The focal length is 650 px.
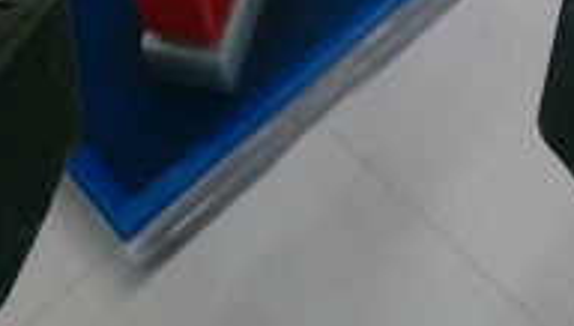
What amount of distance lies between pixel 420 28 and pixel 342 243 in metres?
0.071

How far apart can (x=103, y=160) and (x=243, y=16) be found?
0.053 m

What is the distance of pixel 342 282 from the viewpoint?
0.171m

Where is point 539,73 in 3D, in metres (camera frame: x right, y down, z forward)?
(0.074, -0.026, 0.189)

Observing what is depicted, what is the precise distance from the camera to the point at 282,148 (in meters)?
0.184

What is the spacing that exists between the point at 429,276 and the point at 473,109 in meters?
0.050

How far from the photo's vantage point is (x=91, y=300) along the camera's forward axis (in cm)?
17.1

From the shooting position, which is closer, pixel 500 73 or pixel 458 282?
pixel 458 282

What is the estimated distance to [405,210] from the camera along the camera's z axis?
0.177m

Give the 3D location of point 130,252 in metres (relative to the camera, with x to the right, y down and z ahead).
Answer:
(-0.039, 0.022, 0.163)

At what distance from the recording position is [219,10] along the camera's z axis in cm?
15.7

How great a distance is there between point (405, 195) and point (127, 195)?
73mm

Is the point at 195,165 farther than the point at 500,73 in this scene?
No

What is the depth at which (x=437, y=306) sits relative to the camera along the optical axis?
0.549 feet

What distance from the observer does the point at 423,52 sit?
193 mm

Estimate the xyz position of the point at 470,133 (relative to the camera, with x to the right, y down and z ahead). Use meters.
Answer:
(0.052, -0.009, 0.184)

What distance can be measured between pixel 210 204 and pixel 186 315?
0.029 metres

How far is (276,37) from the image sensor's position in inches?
7.12

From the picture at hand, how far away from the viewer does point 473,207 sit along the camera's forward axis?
0.176 metres

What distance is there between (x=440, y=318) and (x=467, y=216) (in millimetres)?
27
